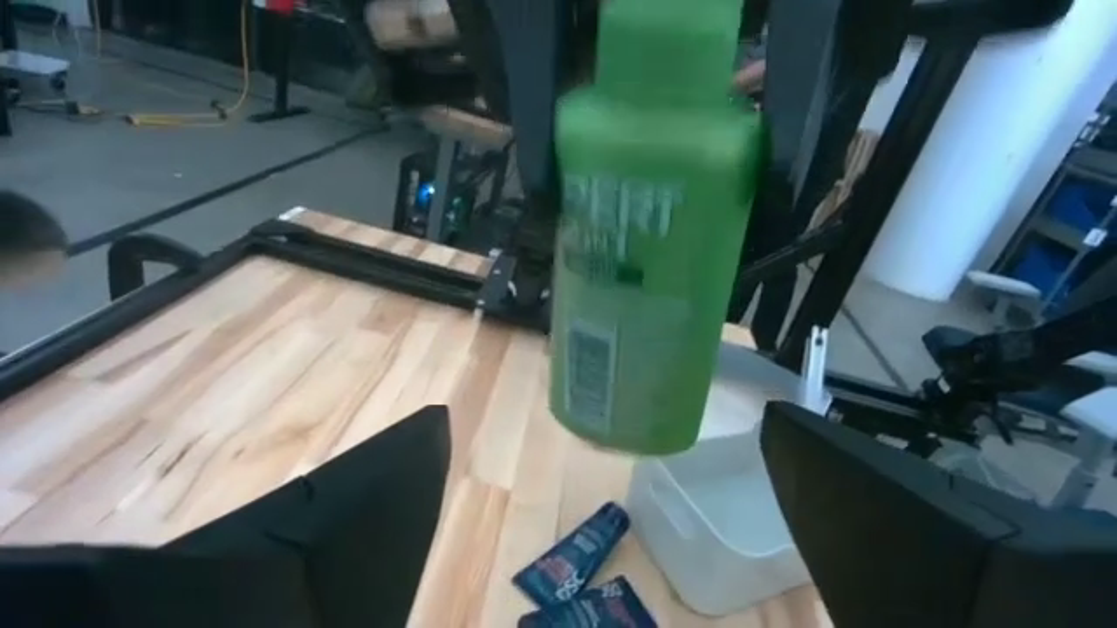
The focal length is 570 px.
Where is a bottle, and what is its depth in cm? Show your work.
Pixel: (650, 227)
Opposite edges: (558, 224), (745, 228)
Apparent span = sqrt((745 - 558)^2 + (228 - 224)^2) = 187 px
True span: about 3.4 cm
Depth = focal length * true span / apparent span = 570 * 3.4 / 187 = 10.4 cm
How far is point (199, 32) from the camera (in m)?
4.434
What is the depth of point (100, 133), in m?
3.207
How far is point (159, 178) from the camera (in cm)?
289.5
